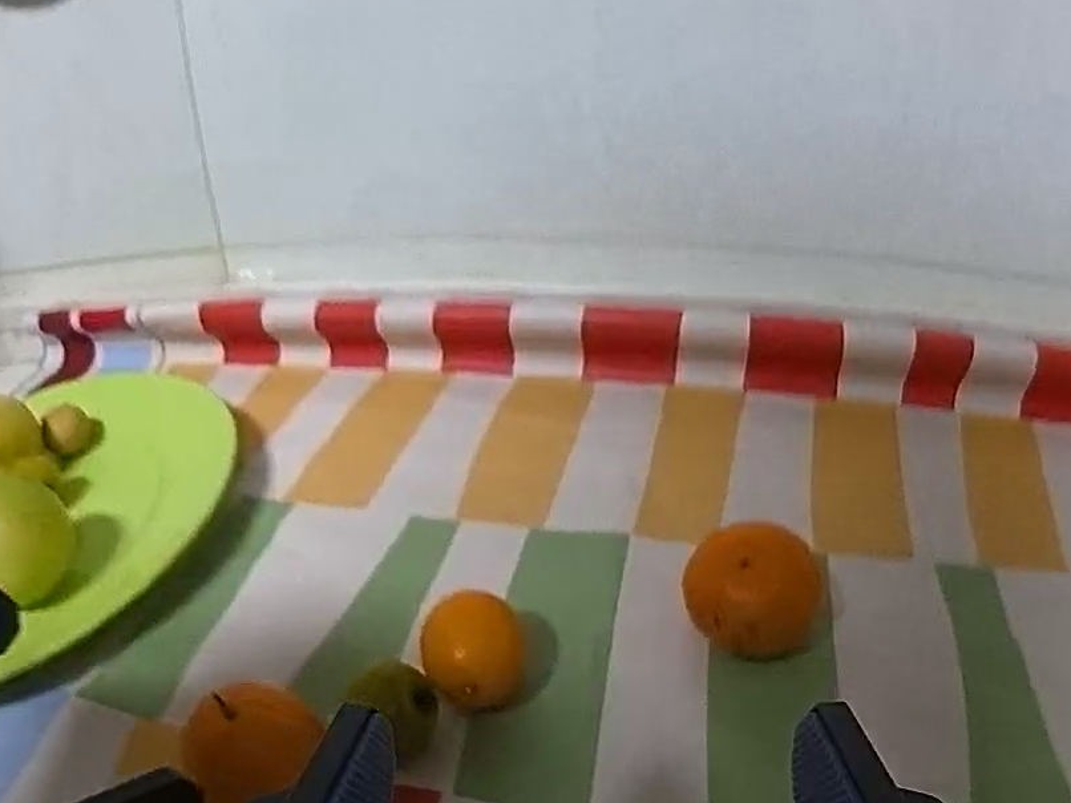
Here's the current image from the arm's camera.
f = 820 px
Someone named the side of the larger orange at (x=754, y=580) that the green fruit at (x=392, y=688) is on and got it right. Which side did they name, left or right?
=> left
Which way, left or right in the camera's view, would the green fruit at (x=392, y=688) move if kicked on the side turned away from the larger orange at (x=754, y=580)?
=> right
